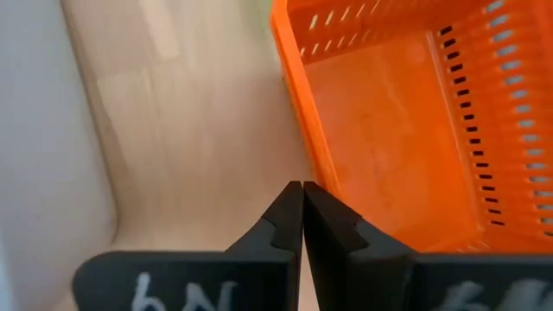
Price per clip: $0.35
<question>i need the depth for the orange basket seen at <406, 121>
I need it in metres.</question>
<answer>0.194 metres</answer>
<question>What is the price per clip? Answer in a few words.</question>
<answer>$0.35 per clip</answer>
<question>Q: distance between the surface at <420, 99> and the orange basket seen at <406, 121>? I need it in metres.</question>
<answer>0.019 metres</answer>
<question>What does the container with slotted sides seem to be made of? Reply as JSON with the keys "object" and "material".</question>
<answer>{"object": "container with slotted sides", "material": "plastic"}</answer>
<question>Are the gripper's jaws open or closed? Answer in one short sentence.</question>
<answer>The gripper looks closed, with its two dark fingers together.</answer>
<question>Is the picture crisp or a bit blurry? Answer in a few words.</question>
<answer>A bit blurry</answer>
